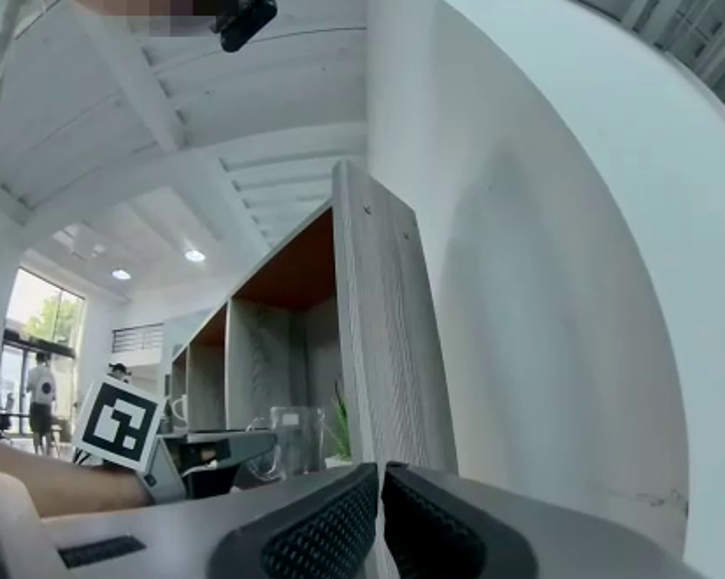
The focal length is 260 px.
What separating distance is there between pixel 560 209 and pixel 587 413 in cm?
12.4

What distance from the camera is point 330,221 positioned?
0.833 ft

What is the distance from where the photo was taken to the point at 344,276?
0.654 feet

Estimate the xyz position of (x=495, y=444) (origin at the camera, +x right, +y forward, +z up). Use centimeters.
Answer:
(13.2, 21.6, -15.2)

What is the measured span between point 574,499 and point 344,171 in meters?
0.318

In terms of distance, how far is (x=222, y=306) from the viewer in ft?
1.337

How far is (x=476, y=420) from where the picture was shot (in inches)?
10.36

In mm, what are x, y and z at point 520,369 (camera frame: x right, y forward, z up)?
(127, 185, -62)

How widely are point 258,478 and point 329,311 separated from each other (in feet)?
0.829

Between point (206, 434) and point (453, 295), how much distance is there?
0.328m

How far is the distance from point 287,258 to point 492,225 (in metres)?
0.219

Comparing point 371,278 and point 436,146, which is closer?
point 371,278

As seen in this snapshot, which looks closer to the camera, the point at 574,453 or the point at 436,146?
the point at 574,453

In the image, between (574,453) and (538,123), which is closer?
(574,453)

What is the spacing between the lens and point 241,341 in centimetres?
37.1

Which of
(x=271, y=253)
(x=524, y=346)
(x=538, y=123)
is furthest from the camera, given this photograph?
(x=271, y=253)

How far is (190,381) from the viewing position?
54.2cm

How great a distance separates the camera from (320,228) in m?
0.262

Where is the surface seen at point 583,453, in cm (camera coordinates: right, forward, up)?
(13.1, 10.7, -9.3)

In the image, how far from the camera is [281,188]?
2.258 meters

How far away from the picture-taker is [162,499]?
0.149 m

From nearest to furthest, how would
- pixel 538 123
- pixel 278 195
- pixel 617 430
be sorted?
pixel 617 430, pixel 538 123, pixel 278 195

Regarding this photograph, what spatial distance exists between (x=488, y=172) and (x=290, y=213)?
253.0 cm
